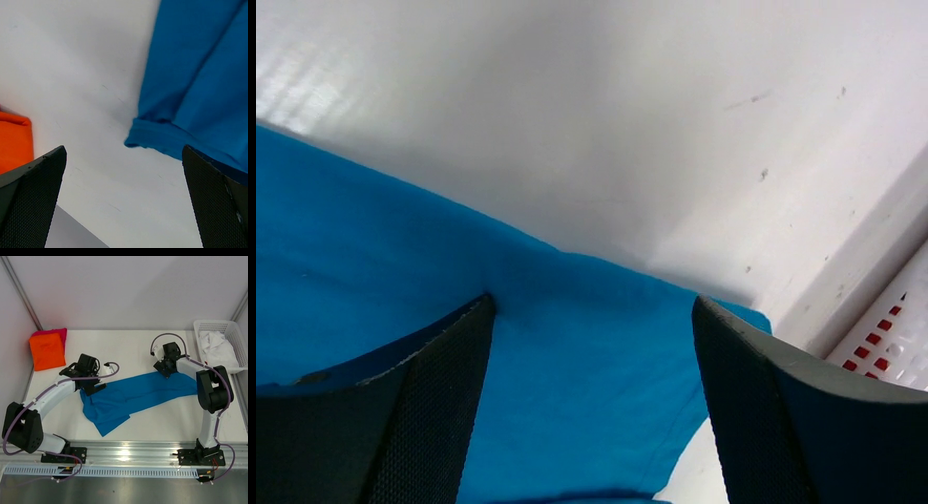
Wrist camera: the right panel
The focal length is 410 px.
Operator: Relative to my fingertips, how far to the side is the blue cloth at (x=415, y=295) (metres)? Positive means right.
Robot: -0.060
